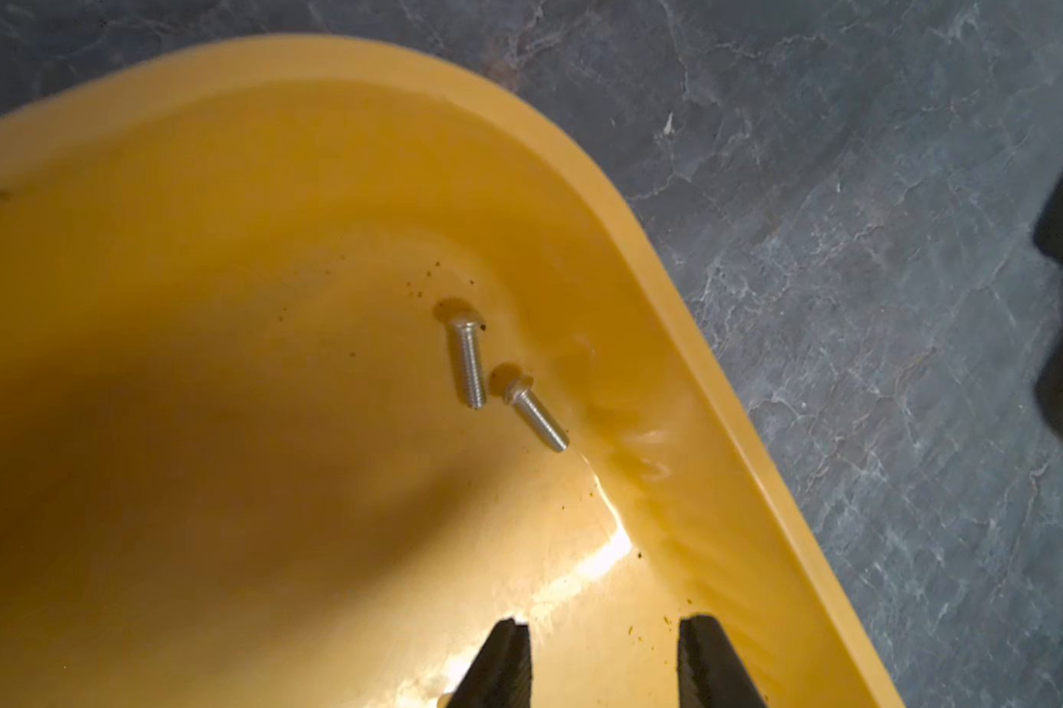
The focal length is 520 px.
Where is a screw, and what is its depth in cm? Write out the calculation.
Pixel: (520, 398)
Edge pixels: (513, 381), (556, 451)
Size in pixels = sqrt((556 - 513)**2 + (451 - 381)**2) = 82 px
Actual size ~ 2.3 cm
Distance = focal length * actual size / size in pixels = 520 * 2.3 / 82 = 14.6 cm
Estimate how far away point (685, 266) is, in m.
0.171
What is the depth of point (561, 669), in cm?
15.0
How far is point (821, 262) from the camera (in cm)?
19.4
